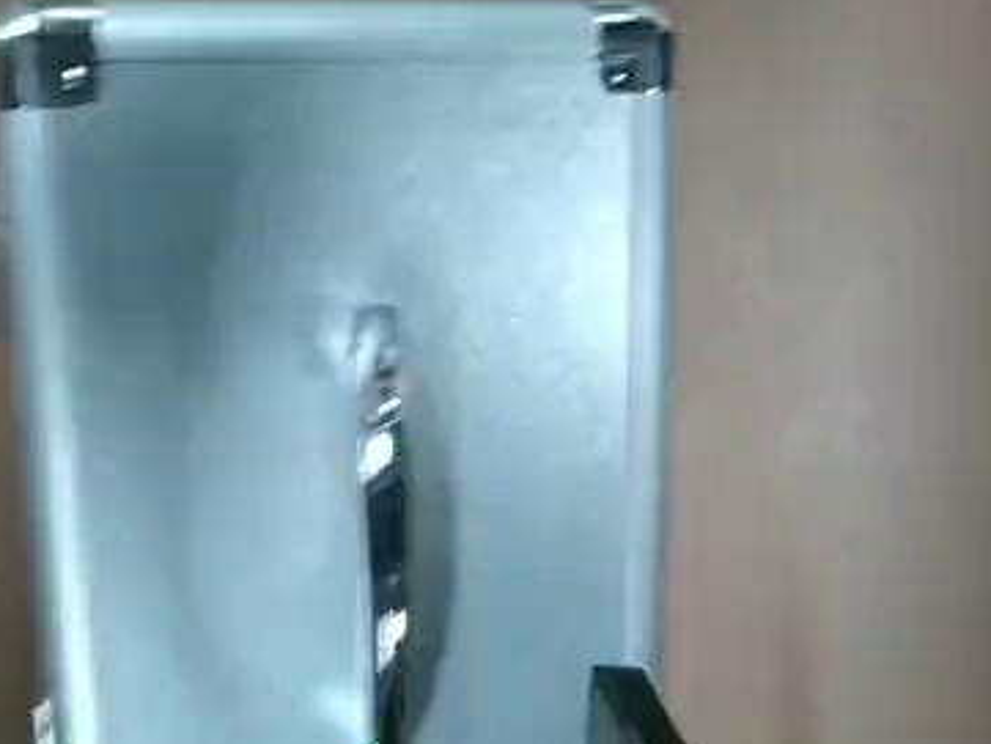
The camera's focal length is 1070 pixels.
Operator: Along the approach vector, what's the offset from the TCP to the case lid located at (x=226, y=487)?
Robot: It's 87 mm.
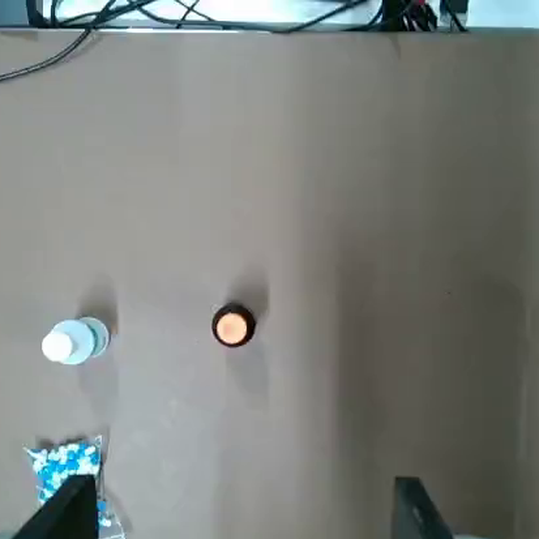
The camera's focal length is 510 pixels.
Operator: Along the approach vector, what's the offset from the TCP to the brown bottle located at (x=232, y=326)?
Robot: It's 342 mm.
